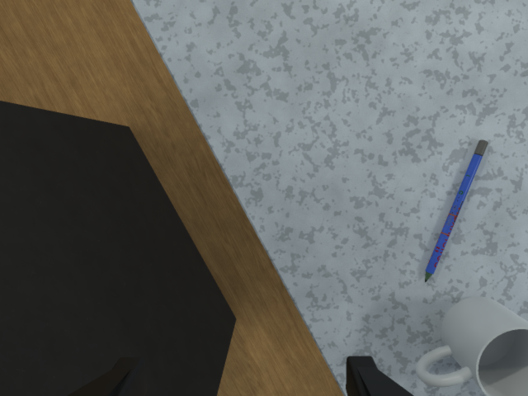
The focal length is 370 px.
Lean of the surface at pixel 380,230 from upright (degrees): 90°
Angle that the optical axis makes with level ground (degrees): 83°
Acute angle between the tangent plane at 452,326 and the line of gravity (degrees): 0°
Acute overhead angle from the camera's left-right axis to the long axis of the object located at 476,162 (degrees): 71°
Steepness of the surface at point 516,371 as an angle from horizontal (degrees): 90°
